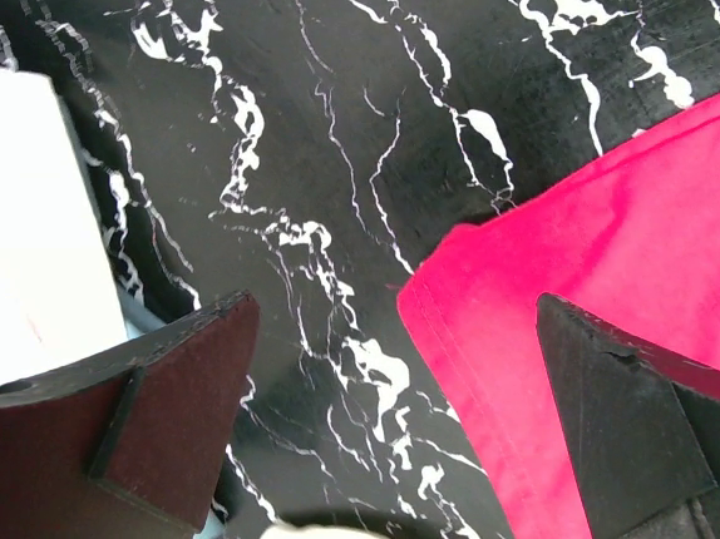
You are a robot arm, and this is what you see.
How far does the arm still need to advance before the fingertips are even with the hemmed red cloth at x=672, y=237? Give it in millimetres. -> 45
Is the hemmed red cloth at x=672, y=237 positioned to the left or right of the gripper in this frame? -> right
